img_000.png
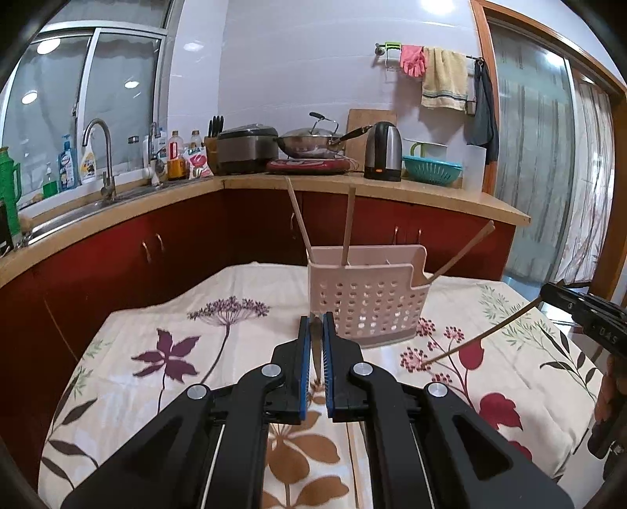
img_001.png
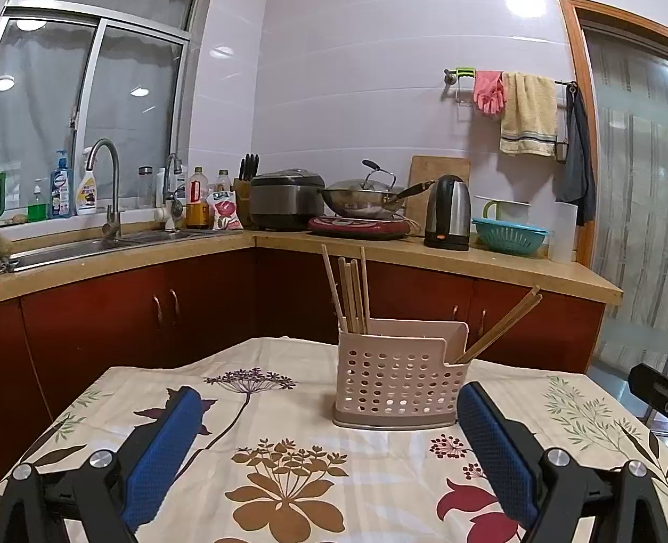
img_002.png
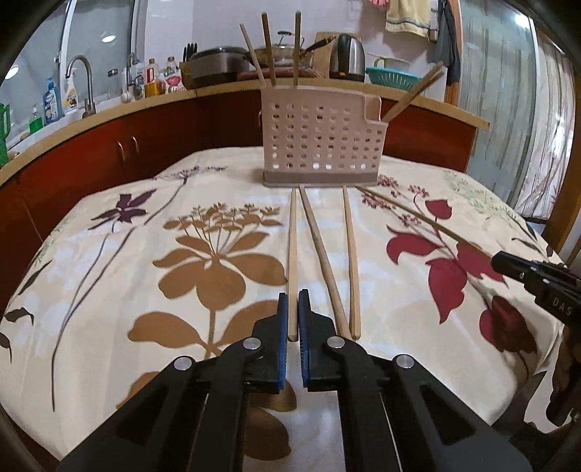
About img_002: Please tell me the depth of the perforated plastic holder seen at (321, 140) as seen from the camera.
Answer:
0.277 metres or so.
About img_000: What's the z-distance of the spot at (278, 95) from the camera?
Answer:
It's 1.177 metres away.
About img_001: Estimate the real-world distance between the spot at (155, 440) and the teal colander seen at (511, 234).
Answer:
I get 1.099 metres.
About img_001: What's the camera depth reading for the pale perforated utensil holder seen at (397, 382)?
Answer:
It's roughly 0.406 metres from the lens.
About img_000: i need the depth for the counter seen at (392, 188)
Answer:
I'd estimate 0.670 metres.
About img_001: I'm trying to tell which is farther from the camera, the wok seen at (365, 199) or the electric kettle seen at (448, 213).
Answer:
The wok is further away.
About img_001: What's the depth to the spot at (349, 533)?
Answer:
Close to 0.246 metres.
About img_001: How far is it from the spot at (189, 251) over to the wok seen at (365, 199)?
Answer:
They're about 0.601 metres apart.
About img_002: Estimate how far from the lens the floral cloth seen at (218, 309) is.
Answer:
Looks like 0.156 metres.
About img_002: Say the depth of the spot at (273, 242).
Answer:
Approximately 0.220 metres.
